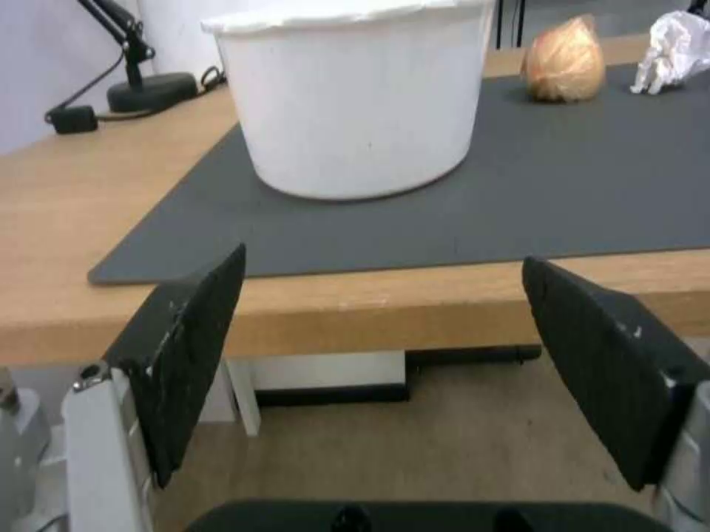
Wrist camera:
What depth does the camera see pixel (141,213) at (millimetres)? No need to be exact.
288
Who's farther from the camera here, pixel (189,343) or pixel (155,265)?
pixel (155,265)
What is the Euclidean distance between pixel (606,492) and pixel (189,343) (millimetres)? No need to be exact.
1127
